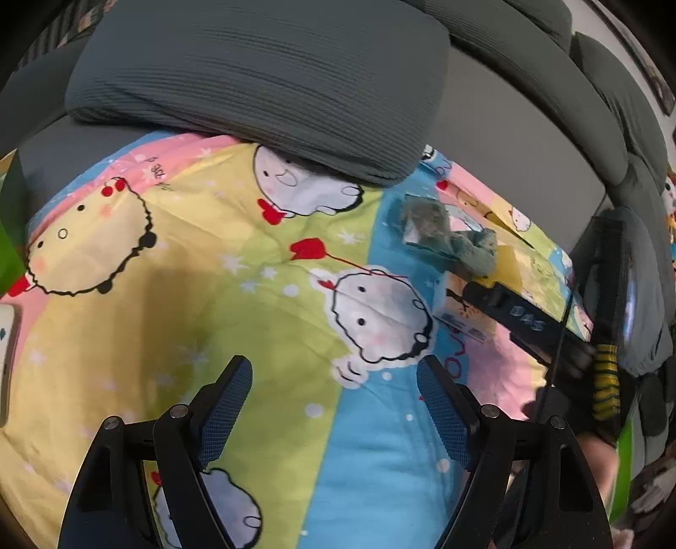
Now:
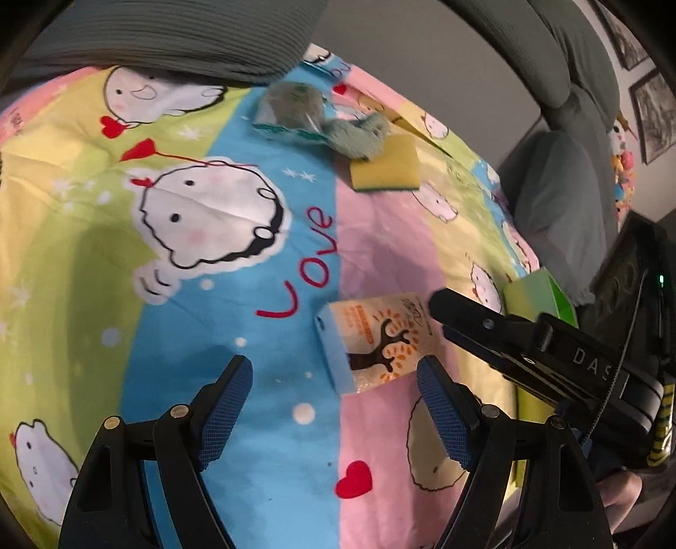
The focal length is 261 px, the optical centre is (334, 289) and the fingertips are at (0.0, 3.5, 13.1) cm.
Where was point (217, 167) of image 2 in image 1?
[379, 276]
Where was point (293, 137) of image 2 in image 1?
[432, 254]
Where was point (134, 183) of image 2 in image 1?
[321, 285]
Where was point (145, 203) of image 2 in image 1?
[335, 306]
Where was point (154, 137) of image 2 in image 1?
[320, 237]
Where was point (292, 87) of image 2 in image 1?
[428, 206]
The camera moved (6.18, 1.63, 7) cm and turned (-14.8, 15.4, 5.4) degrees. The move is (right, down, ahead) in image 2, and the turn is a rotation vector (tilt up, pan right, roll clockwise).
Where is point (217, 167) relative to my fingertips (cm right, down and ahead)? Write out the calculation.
Same point in image 1: (379, 276)
Lens distortion: too large to triangulate
Estimated depth: about 16.9 cm
Right of the camera: about -8.9 cm
Down from the camera: about -9.2 cm
Offset = (right, down, depth) - fingertips = (-8.9, -9.2, 16.9) - (0.0, 3.5, 13.1) = (-8.9, -12.7, 3.8) cm
Between the fingers? no
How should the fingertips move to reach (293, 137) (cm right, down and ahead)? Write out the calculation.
Same point in image 1: (432, 254)
Lens distortion: too large to triangulate
Estimated depth: about 19.6 cm
Right of the camera: about -3.5 cm
Down from the camera: about -13.1 cm
Offset = (right, down, depth) - fingertips = (-3.5, -13.1, 19.6) - (0.0, 3.5, 13.1) = (-3.5, -16.6, 6.5) cm
Between the fingers? no
